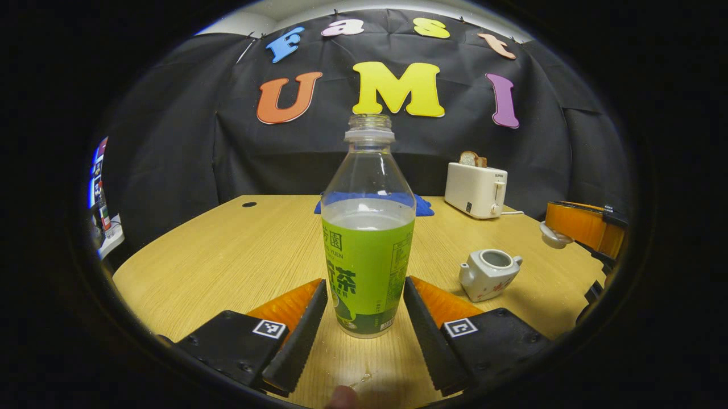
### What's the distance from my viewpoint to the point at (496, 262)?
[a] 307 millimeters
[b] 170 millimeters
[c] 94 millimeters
b

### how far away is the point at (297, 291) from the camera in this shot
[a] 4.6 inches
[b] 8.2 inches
a

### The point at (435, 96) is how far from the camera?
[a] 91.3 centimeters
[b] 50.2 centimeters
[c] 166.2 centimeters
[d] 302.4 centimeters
b

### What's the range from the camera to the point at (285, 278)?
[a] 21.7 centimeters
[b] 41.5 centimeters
a

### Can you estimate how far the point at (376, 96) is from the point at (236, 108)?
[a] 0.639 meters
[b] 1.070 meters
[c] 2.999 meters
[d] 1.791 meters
a

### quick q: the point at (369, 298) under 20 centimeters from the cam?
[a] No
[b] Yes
b

